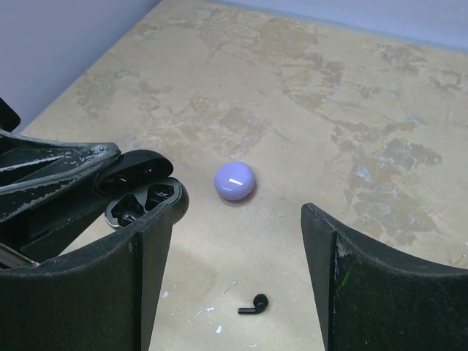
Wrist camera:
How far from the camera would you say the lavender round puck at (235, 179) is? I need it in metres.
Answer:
I'd say 0.345 metres.
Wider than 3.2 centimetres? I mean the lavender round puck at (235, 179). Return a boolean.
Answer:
True
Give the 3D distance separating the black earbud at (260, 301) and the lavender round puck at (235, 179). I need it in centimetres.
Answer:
The distance is about 13.8 centimetres.
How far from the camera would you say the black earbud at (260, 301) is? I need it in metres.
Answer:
Roughly 0.285 metres from the viewpoint.
